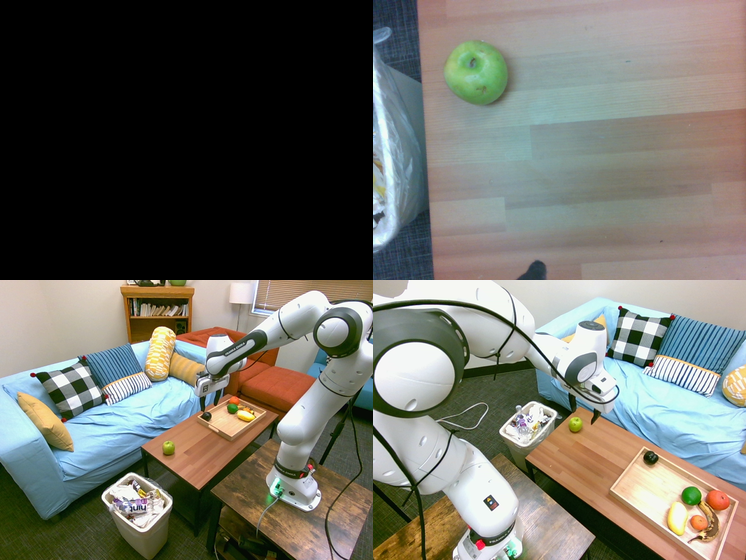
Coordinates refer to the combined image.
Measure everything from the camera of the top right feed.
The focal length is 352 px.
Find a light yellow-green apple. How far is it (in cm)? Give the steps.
Pixel: (475, 72)
Edges: (453, 49), (499, 95)
Size in pixels = √((499 − 453)² + (95 − 49)²) = 65 px
True size ≈ 7.1 cm
Depth = focal length × true size ÷ size in pixels = 352 × 7.1 ÷ 65 = 38.4 cm
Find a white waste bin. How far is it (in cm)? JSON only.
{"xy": [390, 163], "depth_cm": 52.6}
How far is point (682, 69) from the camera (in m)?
0.440
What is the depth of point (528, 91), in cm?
44.7
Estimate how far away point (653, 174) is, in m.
0.437
